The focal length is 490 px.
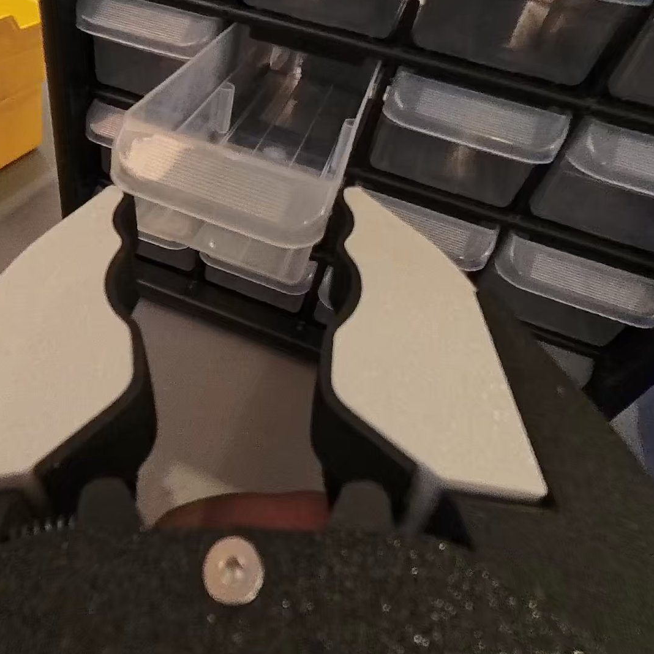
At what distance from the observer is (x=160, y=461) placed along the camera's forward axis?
21.3cm

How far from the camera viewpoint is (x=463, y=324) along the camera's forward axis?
0.298 feet

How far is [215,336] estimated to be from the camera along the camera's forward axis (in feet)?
0.852

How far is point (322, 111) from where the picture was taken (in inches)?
6.66

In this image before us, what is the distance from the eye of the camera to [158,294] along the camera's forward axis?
0.248 m

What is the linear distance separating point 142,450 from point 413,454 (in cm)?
4.0

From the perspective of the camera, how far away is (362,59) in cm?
15.9

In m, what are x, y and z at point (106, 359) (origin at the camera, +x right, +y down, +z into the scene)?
(-0.035, 0.005, 0.074)

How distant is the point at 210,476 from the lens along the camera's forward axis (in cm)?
21.6

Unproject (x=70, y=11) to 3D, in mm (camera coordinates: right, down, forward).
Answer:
(-95, -117, 150)

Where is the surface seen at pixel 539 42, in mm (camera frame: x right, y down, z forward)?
(62, -86, 147)

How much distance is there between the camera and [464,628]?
55mm

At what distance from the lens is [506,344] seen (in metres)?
0.089
